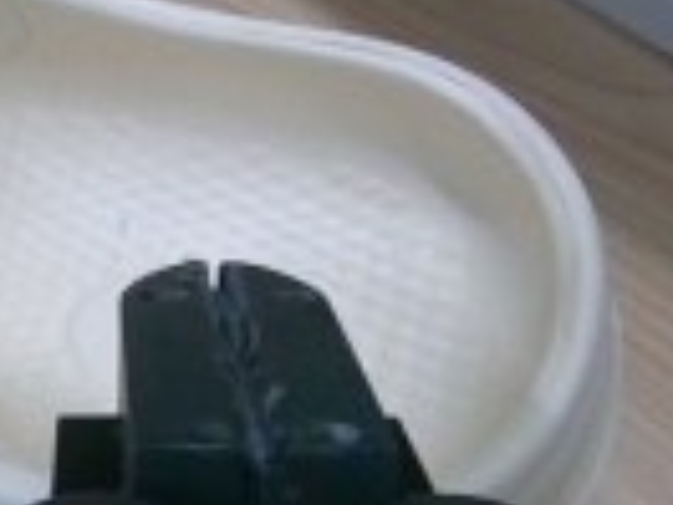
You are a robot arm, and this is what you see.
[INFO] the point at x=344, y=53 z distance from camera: 6.7 in
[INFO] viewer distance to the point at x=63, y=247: 6.9 in
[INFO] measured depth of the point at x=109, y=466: 3.4 in
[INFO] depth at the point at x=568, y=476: 6.2 in
